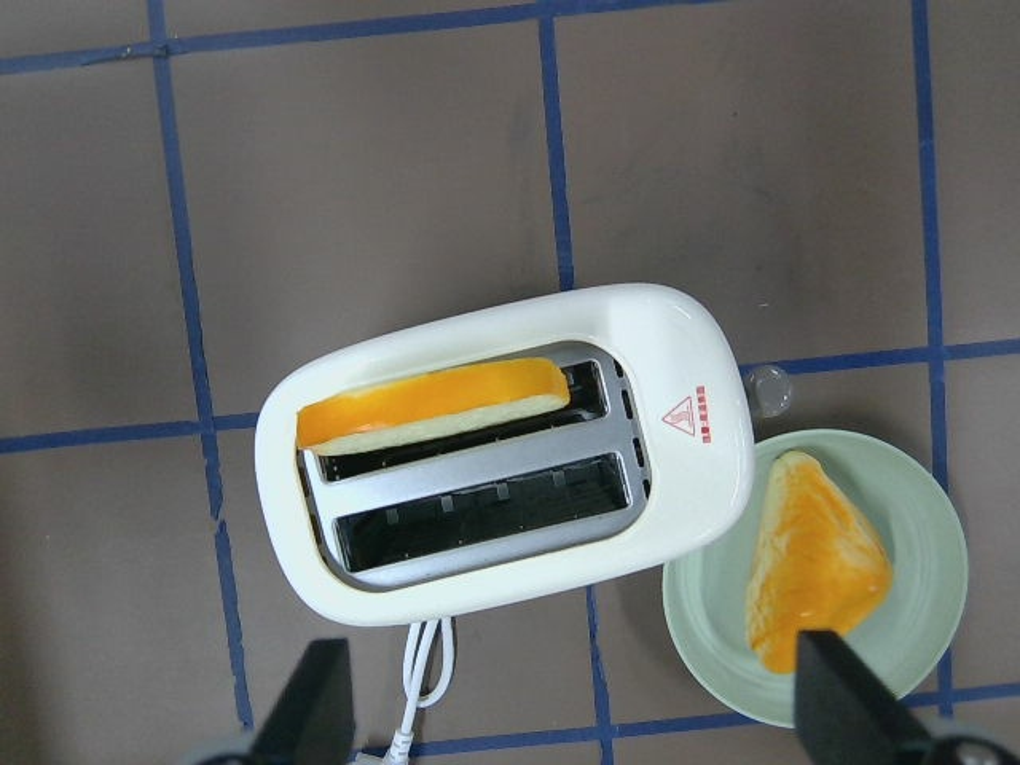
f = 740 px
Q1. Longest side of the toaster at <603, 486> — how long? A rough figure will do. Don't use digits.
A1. two hundred sixteen millimetres

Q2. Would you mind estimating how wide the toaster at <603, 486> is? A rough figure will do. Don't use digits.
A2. one hundred twenty-eight millimetres

